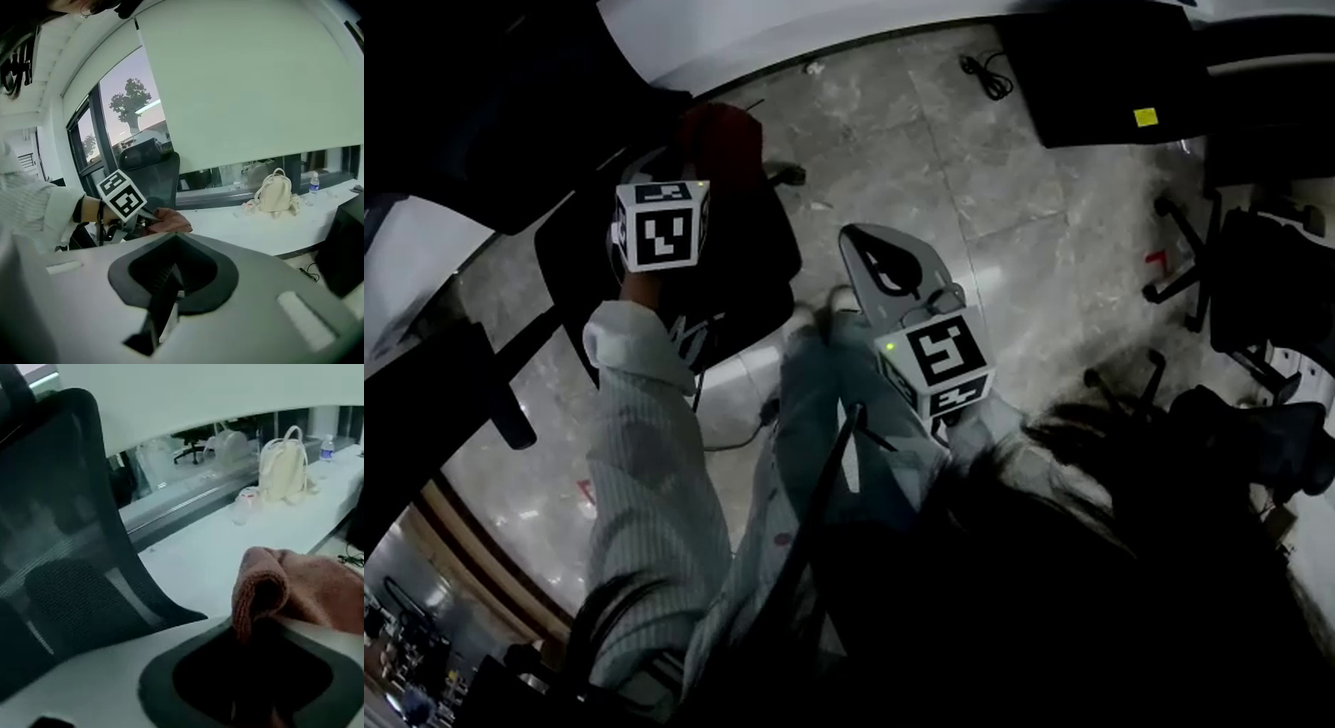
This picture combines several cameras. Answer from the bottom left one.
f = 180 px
The depth of the spot at pixel 181,506 is seven hundred eighty millimetres.
From where the picture was taken, the spot at pixel 333,484 is about six hundred thirty-nine millimetres away.
The straight-line distance between the spot at pixel 181,506 and the spot at pixel 95,491 is five hundred twelve millimetres.
The depth of the spot at pixel 325,535 is seven hundred eighty-four millimetres.
Seen from the camera, the spot at pixel 95,491 lies at a depth of two hundred ninety-five millimetres.
